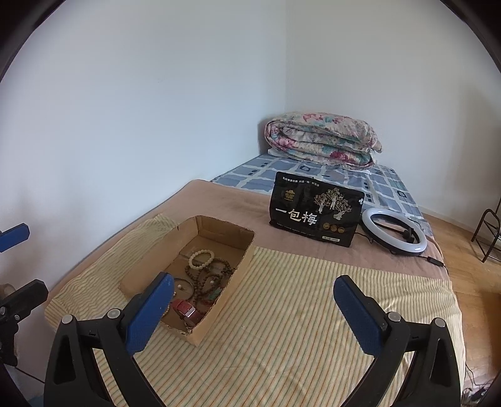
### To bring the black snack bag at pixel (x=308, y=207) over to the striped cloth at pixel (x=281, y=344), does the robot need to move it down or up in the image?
Down

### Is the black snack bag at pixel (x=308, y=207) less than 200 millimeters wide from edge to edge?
Yep

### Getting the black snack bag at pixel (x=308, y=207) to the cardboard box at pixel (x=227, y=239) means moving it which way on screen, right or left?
Left

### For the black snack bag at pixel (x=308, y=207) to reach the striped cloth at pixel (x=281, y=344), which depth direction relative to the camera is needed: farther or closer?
Closer

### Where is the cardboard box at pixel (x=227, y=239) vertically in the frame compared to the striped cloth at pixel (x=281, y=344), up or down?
Up

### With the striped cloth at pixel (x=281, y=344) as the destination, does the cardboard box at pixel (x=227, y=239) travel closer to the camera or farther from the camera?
Closer

